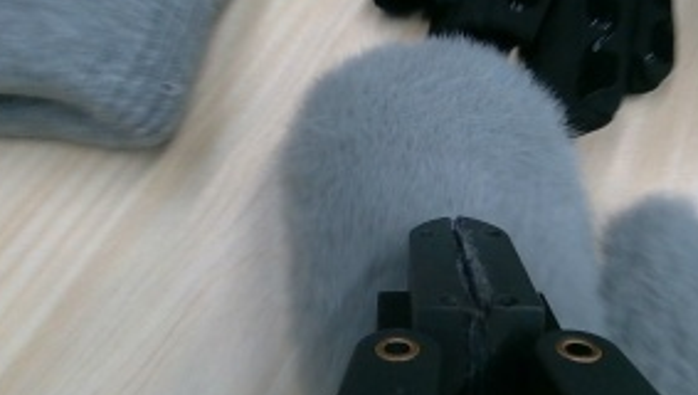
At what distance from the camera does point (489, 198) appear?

Somewhere near 12.9 cm.

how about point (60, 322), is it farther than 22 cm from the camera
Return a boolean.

False

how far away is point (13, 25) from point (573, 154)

I'd say 15.3 cm.

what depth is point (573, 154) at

The camera is 15.3 cm from point (573, 154).

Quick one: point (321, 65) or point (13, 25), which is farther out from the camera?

Point (321, 65) is further away.

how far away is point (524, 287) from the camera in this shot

Close to 8.1 cm.

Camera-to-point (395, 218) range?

Roughly 12.8 cm from the viewpoint.

